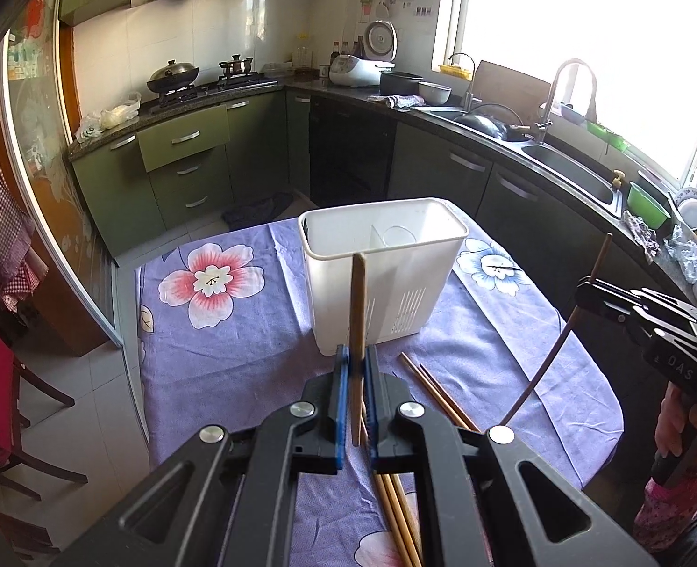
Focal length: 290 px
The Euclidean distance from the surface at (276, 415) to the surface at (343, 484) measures 0.212 m.
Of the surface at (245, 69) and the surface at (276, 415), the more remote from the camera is the surface at (245, 69).
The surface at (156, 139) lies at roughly 1.013 m from the camera.
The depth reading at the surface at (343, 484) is 0.224 m.
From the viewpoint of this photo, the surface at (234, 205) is 1.708 m away.
